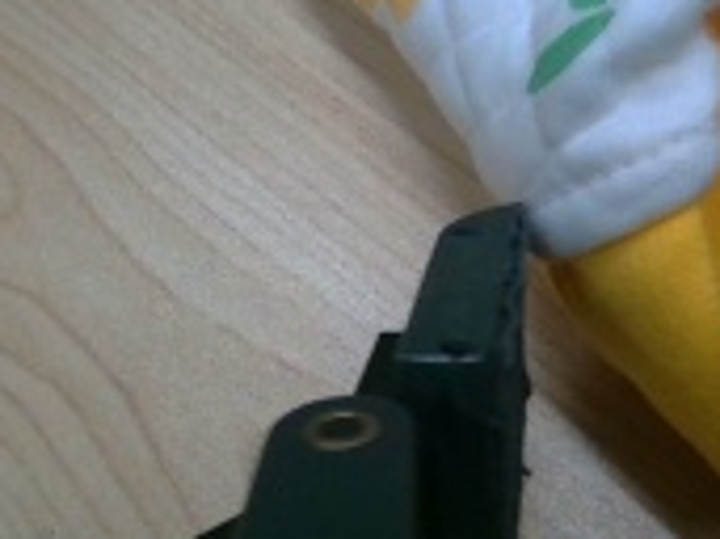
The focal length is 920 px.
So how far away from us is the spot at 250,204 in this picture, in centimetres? 14.0 centimetres.
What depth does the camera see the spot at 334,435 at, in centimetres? 7.0 centimetres or so.
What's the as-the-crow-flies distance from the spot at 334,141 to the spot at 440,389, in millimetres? 78 millimetres or so.
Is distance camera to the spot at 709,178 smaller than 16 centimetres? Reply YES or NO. YES.
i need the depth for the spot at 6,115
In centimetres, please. Estimated at 15.5 centimetres.
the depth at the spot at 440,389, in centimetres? The spot at 440,389 sits about 7.1 centimetres away.
